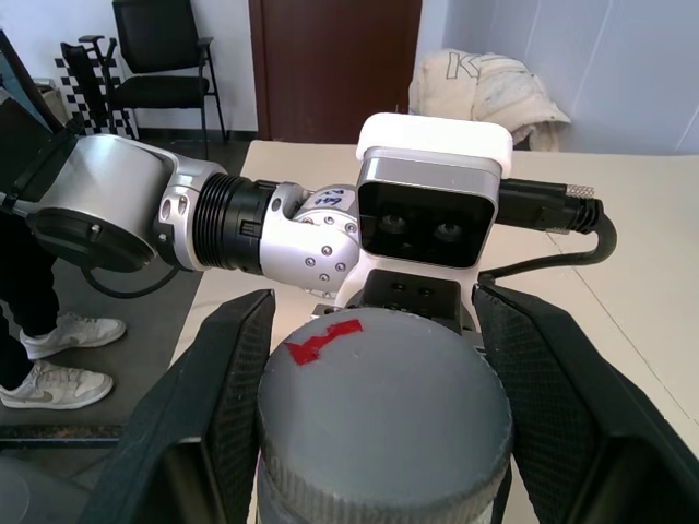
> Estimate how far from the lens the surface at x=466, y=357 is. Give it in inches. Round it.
3 inches
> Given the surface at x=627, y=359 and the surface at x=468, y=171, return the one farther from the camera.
The surface at x=627, y=359
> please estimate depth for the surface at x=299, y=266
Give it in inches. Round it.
9 inches
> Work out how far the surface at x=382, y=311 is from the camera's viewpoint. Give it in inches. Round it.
4 inches
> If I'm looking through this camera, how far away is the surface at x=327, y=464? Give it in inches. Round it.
3 inches
